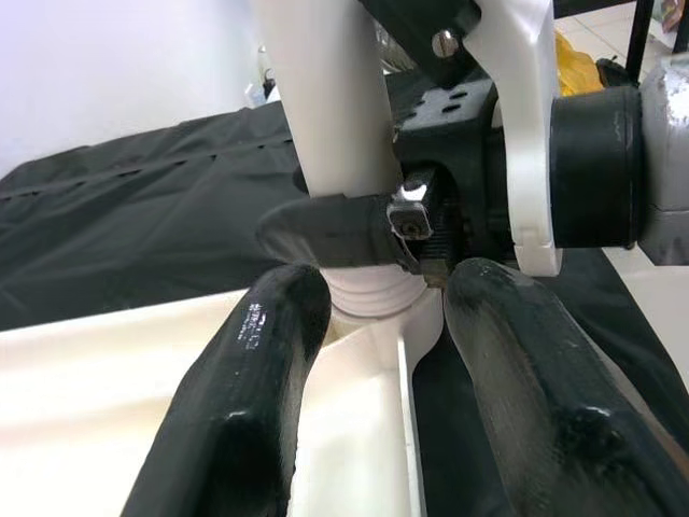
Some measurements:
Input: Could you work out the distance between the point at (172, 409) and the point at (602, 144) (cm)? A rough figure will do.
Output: 11 centimeters
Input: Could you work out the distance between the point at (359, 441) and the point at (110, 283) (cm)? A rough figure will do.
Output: 22 centimeters
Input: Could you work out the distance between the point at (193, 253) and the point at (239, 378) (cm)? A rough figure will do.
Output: 26 centimeters
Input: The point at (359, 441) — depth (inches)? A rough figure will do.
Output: 7 inches
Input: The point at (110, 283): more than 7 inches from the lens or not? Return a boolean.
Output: True
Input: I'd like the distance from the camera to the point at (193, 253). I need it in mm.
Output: 305 millimeters
